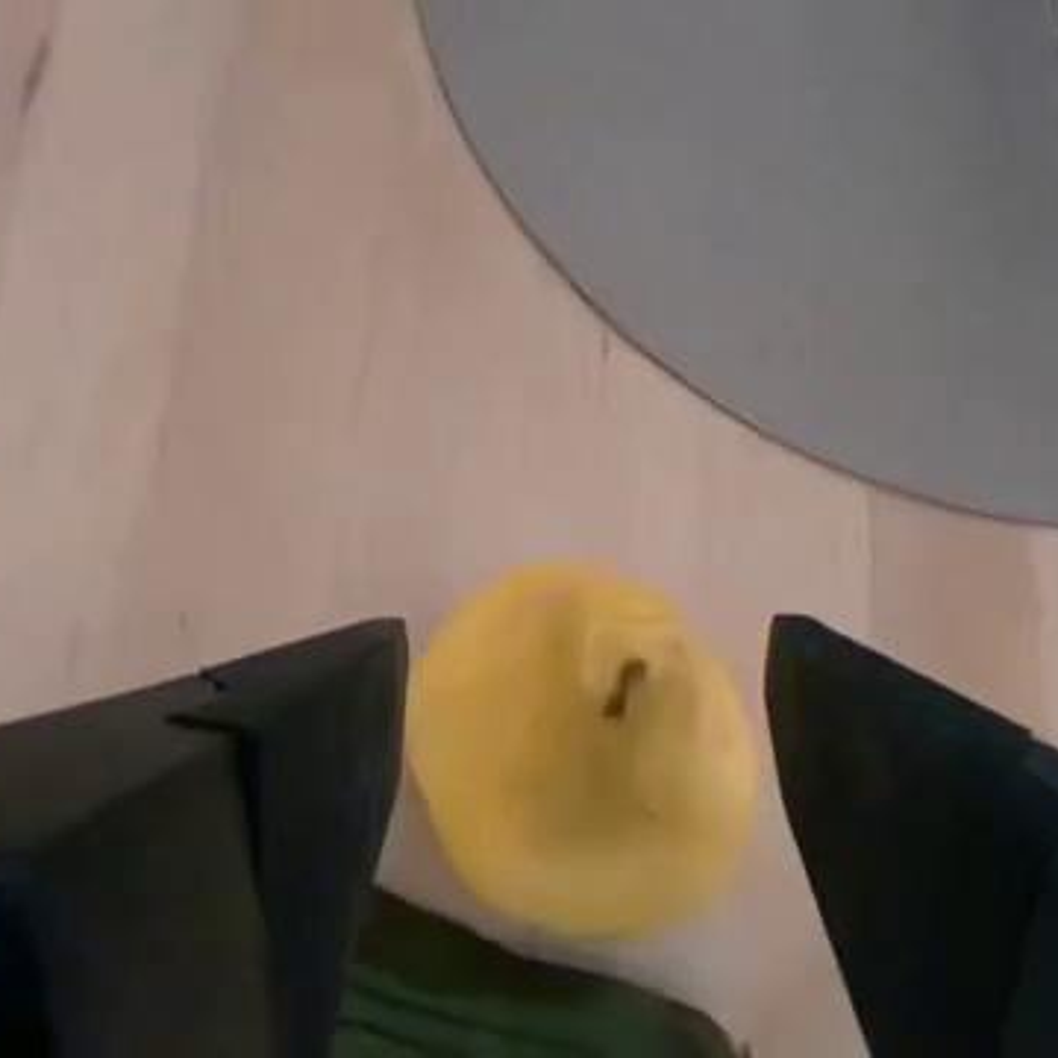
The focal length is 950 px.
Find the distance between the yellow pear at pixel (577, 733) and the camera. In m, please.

0.154 meters

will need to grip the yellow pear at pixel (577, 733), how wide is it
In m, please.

0.064 meters

